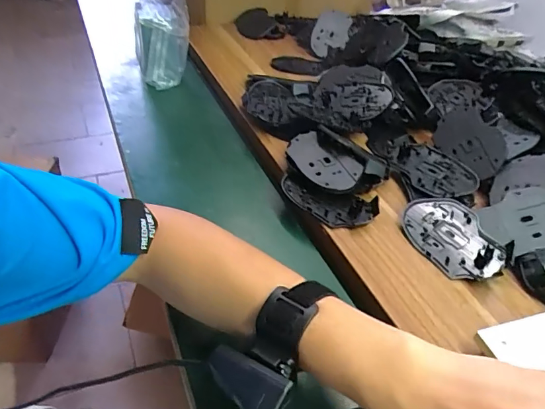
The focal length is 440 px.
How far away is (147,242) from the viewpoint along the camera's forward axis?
1.148 ft

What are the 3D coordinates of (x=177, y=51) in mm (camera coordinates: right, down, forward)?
(-159, -256, 734)

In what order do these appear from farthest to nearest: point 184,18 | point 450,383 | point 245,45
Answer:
1. point 245,45
2. point 184,18
3. point 450,383

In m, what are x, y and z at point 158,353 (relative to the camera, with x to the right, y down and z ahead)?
(-0.278, 0.364, 1.072)

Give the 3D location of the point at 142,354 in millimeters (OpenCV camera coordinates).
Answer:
(-322, 372, 1089)

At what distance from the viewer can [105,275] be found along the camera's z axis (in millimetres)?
332

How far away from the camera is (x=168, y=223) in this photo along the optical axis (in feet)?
1.253

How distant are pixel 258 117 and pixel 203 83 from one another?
0.189 metres

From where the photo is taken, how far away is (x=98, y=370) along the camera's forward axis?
3.822 feet

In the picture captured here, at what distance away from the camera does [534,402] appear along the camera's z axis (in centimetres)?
23.6

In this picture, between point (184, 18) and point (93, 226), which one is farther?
point (184, 18)

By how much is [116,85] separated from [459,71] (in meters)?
0.578

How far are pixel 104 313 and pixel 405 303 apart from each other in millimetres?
1025

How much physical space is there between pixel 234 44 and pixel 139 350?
0.761 metres

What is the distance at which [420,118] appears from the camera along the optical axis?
62.8 cm

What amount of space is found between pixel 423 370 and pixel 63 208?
25.7 cm

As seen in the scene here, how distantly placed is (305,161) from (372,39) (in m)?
0.389

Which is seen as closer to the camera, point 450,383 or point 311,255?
point 450,383

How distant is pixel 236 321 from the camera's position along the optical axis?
33.1 centimetres

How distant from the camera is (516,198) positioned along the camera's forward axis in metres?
0.480

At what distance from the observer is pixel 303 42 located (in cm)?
84.9

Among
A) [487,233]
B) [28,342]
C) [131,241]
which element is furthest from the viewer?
[28,342]
